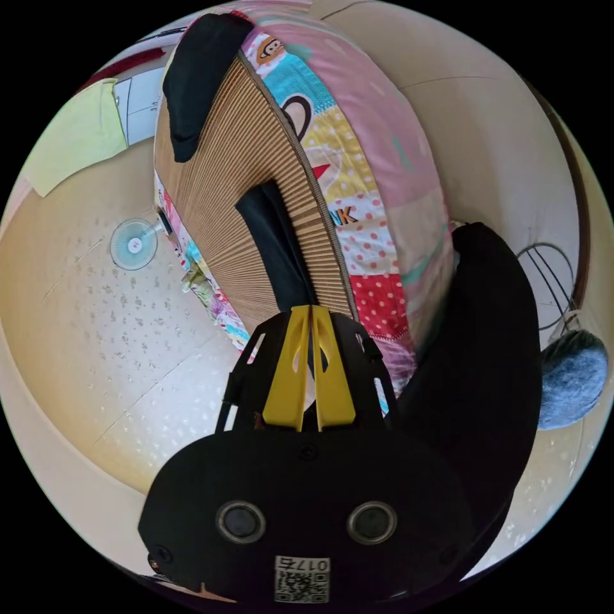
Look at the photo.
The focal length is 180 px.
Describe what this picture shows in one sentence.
A wide-angle view of a room shows a gripper with yellow jaws over a bed with a brown slatted mat, dark cloth items and colourful patterned bedding.
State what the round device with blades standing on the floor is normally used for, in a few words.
Blowing air to cool people
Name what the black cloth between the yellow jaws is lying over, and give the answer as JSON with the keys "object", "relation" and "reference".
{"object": "black cloth", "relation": "on", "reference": "brown slatted mat"}
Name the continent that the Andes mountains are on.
South America
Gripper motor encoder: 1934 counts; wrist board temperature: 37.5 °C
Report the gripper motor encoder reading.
The gripper motor encoder reads 1934 counts.
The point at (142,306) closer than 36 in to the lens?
No
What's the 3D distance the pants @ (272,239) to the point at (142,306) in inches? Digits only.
69.8
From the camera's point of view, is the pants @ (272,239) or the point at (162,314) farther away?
point at (162,314)
